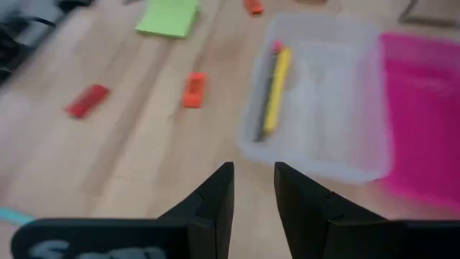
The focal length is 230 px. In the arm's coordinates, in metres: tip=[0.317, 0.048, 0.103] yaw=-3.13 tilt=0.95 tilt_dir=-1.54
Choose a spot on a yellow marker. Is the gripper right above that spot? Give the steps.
Yellow marker: pixel (284, 57)
Going straight down, the gripper lands at: (246, 223)
Gap right in the image: about 0.056 m
Gap up in the image: about 0.203 m
Image right, in the arm's axes = (cos(yaw), sin(yaw)) = (cos(-3.13), sin(-3.13)) = (-1.000, -0.012)
Image up, in the arm's axes = (-sin(yaw), cos(yaw)) = (0.012, -1.000)
Move = gap right * image right + gap up * image up = 0.056 * (-1.000, -0.012) + 0.203 * (0.012, -1.000) = (-0.054, -0.204) m
Target = tip + move = (0.317, 0.048) + (-0.054, -0.204) = (0.263, -0.156) m
Distance to move = sqrt((-0.054)^2 + (-0.204)^2) = 0.211 m
Lined up (within 0.02 m)? 0.211 >= 0.02, so no
